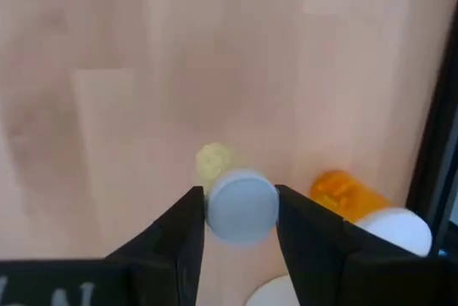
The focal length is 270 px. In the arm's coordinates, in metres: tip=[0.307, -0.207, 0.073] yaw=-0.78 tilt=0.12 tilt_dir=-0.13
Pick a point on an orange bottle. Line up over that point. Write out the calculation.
Orange bottle: at (353, 200)
Spot straight below the gripper: (239, 198)
Error right in the picture ≈ 0.082 m
Error up in the picture ≈ -0.029 m
Picture right, in the arm's axes = (cos(yaw), sin(yaw)) = (cos(-0.78), sin(-0.78)) = (0.711, -0.703)
Picture up, in the arm's axes = (-sin(yaw), cos(yaw)) = (0.703, 0.711)
Move = error right · picture right + error up · picture up = 0.082 · (0.711, -0.703) + (-0.029) · (0.703, 0.711) = (0.038, -0.078) m
New position = tip + move = (0.307, -0.207) + (0.038, -0.078) = (0.345, -0.285) m
Length of the move = √(0.038² + (-0.078)²) = 0.087 m
Lined up already (within 0.02 m)? 0.087 ≥ 0.02, so no
